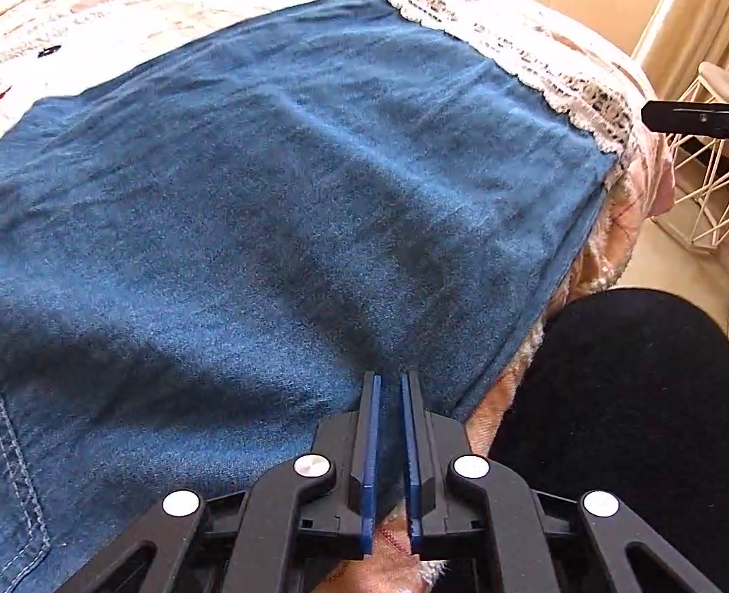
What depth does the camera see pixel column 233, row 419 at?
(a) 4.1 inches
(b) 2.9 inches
(a) 4.1 inches
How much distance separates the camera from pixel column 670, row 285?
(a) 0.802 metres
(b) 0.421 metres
(a) 0.802 metres
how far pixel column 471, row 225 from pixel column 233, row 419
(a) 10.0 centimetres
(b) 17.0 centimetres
(a) 10.0 centimetres
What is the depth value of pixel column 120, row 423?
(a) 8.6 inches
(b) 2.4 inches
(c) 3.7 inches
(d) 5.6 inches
(c) 3.7 inches
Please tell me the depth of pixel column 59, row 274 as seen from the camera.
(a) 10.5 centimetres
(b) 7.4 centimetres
(a) 10.5 centimetres
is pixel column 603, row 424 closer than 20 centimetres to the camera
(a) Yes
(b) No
(a) Yes
